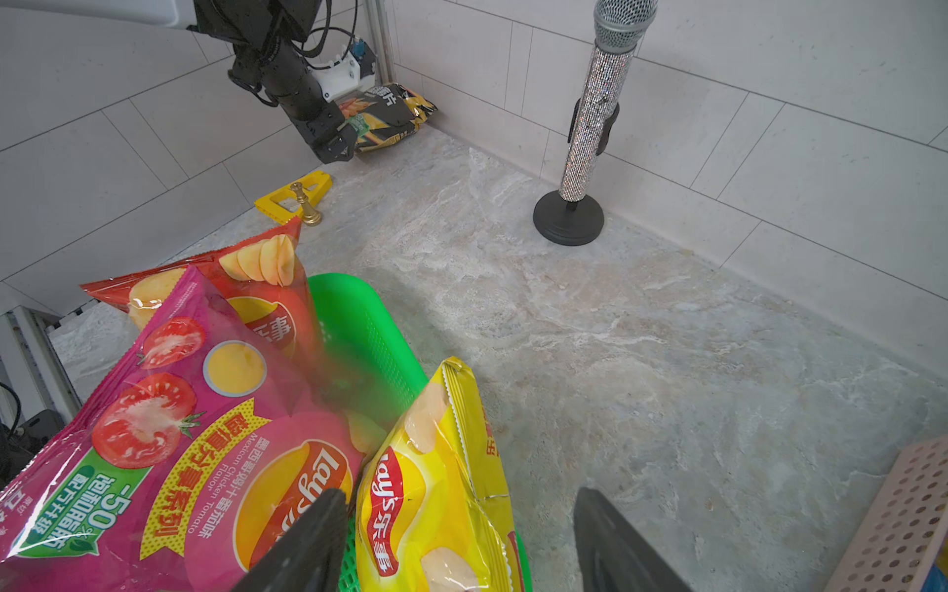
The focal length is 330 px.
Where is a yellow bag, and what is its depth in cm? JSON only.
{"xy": [436, 539], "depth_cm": 19.3}
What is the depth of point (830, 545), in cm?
31.2
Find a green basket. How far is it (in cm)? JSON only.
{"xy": [360, 331], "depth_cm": 39.4}
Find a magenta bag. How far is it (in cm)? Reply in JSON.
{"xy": [202, 447], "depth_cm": 22.6}
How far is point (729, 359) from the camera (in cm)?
41.8
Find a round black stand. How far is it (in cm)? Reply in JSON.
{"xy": [571, 223], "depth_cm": 53.1}
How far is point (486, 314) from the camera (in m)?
0.47
